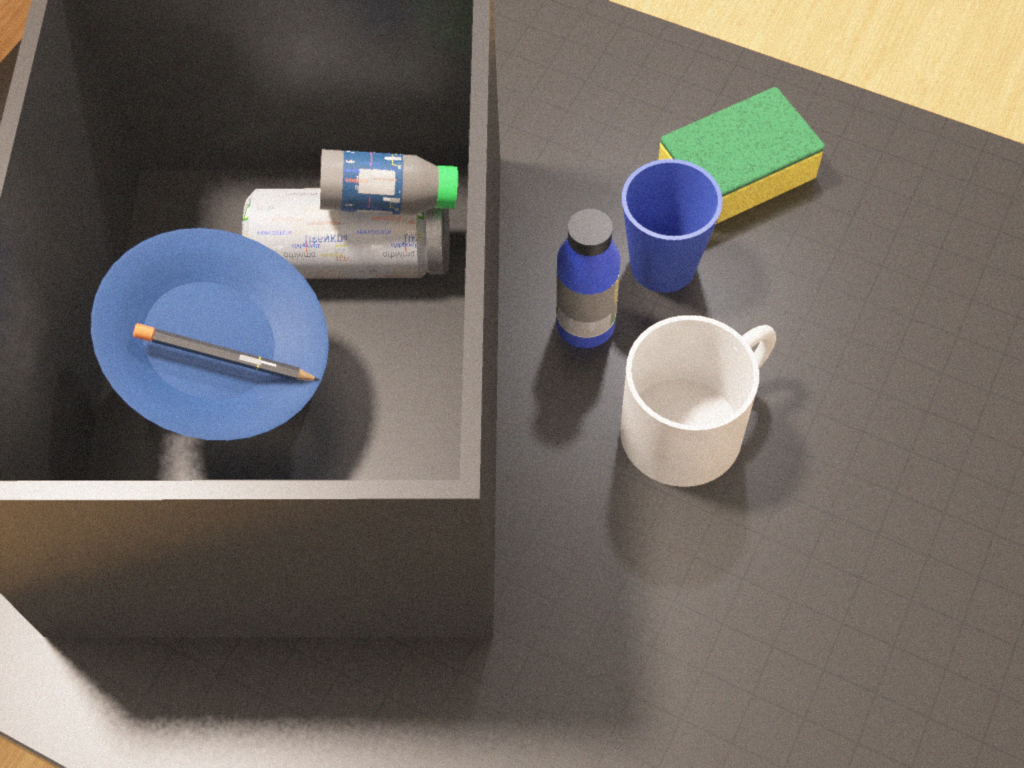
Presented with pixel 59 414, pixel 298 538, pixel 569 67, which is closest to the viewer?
pixel 298 538

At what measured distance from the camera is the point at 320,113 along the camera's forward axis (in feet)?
3.367

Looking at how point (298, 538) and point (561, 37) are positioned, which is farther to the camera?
point (561, 37)

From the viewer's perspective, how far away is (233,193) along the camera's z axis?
3.525ft

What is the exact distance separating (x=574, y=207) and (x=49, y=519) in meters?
0.497

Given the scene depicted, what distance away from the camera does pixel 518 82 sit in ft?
3.703

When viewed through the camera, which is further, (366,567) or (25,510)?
(366,567)

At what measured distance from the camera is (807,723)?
0.861 metres

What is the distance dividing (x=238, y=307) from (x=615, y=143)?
0.351 meters

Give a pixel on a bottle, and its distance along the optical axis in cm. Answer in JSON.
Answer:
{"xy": [384, 183], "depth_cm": 94.0}

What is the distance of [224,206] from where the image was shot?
1.068m

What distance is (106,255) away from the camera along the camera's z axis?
100.1 centimetres

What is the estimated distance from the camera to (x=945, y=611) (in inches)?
35.24

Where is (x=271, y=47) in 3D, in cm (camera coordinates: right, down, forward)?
(-17.2, -24.0, 96.5)

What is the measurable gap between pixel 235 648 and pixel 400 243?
0.307 metres

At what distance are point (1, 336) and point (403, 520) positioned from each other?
27.8cm

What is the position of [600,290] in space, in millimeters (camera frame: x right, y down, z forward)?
(61, -65, 936)

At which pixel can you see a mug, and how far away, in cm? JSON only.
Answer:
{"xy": [691, 392], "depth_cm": 97.6}

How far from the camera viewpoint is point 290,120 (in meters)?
1.034
